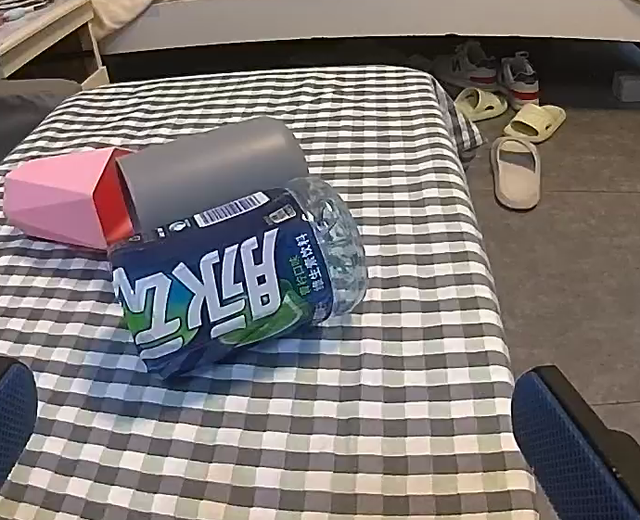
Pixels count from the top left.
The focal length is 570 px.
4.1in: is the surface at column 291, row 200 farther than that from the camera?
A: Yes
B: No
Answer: A
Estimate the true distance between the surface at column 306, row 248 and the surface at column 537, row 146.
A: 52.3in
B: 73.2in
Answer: A
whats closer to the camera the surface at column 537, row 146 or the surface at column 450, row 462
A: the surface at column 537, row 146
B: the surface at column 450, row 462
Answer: B
